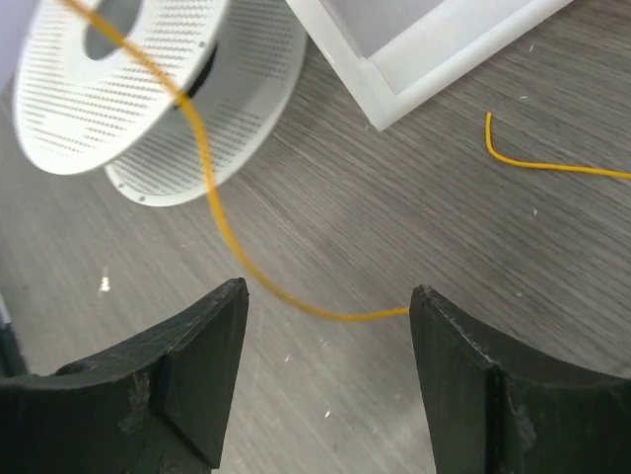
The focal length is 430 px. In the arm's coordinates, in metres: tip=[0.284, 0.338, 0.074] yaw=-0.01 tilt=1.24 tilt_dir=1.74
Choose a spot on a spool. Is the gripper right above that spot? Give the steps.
Spool: pixel (101, 118)
Going straight down, the gripper lands at: (386, 316)
Offset right in the image ≈ -0.135 m
Offset up in the image ≈ 0.108 m
Image right, in the arm's axes = (cos(yaw), sin(yaw)) = (cos(-0.01), sin(-0.01)) = (1.000, -0.010)
Image up, in the arm's axes = (-sin(yaw), cos(yaw)) = (0.010, 1.000)
Move = offset right · image right + offset up · image up = -0.135 · (1.000, -0.010) + 0.108 · (0.010, 1.000) = (-0.134, 0.109) m
Goal = tip + move = (0.284, 0.338) + (-0.134, 0.109) = (0.150, 0.447) m
Distance to move = √((-0.134)² + 0.109²) = 0.173 m
Lined up (within 0.02 m)? 0.173 ≥ 0.02, so no
